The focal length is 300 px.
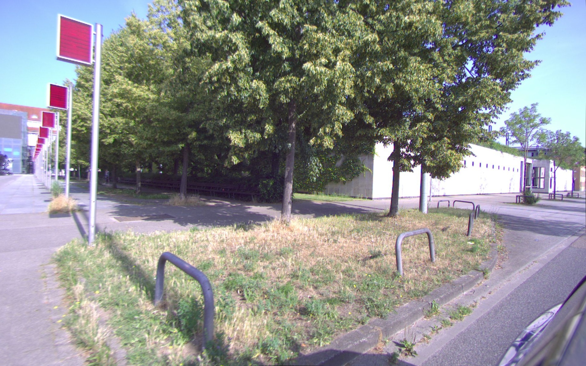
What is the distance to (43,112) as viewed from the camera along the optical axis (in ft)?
45.1

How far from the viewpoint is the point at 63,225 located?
7.59 metres

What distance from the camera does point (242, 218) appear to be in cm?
979

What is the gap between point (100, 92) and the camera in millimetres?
5714

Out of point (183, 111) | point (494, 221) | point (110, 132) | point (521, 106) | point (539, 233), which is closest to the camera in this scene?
point (539, 233)

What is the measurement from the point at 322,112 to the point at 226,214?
234 inches

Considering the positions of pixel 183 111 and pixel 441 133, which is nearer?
pixel 441 133

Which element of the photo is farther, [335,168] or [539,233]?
[335,168]

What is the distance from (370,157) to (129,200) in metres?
15.3

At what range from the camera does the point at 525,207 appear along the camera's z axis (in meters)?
18.6

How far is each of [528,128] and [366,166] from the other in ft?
41.6

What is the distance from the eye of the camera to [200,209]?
11.5 m

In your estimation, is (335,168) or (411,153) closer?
(411,153)

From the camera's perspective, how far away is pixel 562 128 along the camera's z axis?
31.2 meters

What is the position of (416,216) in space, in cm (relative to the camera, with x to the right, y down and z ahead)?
(463, 129, 1104)

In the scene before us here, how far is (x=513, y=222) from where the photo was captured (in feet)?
37.4

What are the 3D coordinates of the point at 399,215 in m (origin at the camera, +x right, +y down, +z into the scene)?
(3.87, 1.23, 10.63)

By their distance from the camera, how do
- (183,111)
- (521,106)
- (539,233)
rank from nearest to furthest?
(539,233) → (183,111) → (521,106)

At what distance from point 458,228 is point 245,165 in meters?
13.5

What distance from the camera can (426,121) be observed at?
791 centimetres

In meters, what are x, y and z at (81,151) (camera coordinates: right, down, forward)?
(-15.56, -2.00, 22.72)

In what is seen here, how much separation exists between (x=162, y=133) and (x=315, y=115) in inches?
286

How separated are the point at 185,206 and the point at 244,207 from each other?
2309 mm
